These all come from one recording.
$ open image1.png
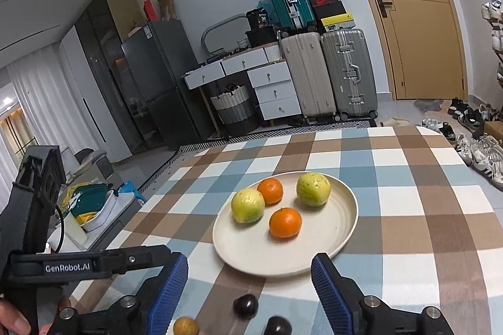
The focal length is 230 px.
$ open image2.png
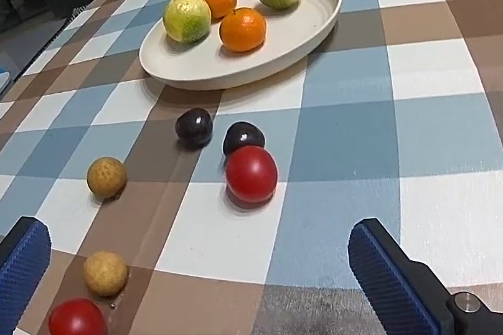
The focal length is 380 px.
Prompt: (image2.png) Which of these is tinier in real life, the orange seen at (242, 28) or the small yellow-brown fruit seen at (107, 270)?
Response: The small yellow-brown fruit

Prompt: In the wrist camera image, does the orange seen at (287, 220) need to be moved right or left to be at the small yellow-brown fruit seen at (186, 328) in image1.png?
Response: Left

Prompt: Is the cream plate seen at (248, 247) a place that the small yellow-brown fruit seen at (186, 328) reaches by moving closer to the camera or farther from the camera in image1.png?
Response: Farther

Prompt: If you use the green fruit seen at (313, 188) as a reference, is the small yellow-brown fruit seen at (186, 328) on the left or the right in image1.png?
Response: Left

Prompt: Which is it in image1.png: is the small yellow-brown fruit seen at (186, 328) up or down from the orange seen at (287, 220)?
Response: Down

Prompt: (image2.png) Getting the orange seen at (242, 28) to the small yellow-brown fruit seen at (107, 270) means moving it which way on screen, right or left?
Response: Left

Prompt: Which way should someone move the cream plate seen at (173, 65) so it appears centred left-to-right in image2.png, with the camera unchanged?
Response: Right

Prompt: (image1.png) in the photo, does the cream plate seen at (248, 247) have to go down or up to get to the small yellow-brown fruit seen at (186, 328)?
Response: Down

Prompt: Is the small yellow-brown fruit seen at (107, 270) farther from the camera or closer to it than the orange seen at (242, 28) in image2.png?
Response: Closer

